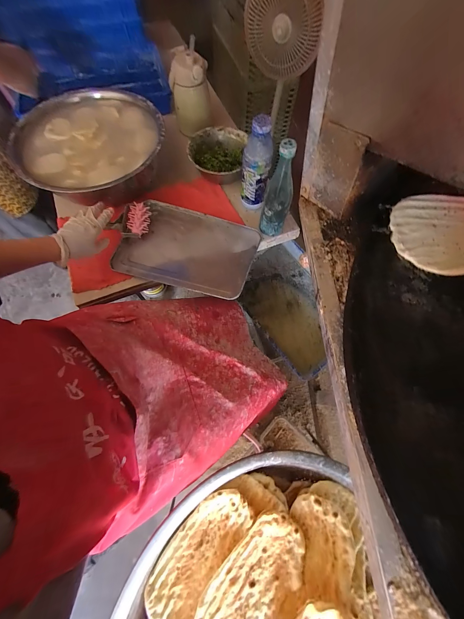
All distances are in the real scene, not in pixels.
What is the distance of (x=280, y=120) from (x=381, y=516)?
159.2 centimetres

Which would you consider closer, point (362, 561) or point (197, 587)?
point (197, 587)

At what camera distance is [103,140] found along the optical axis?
609 mm

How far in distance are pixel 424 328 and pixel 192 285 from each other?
17.77 inches

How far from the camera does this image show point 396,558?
1.095ft

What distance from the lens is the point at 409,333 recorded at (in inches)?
14.57

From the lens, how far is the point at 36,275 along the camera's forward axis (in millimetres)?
1381

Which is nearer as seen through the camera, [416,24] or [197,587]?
[416,24]

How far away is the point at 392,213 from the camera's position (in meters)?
0.436

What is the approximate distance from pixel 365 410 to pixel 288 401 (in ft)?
3.027

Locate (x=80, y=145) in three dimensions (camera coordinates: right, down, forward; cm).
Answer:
(-39.8, -43.0, 61.7)

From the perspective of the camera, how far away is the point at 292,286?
0.883 m

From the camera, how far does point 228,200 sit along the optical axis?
0.681m

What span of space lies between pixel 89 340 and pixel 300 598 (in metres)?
0.660

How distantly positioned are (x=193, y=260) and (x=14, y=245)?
343 millimetres

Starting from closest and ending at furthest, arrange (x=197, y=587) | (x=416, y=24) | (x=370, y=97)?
(x=416, y=24)
(x=370, y=97)
(x=197, y=587)

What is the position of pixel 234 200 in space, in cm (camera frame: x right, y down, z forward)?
(0.7, -31.3, 67.8)

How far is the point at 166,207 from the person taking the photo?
0.653 m

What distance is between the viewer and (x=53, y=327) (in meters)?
0.426

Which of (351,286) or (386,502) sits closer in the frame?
(386,502)

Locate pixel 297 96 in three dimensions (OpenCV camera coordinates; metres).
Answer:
(0.317, -1.038, 1.143)

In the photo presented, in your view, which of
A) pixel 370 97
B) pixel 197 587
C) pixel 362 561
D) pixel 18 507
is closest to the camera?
pixel 18 507

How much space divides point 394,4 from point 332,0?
0.256 ft
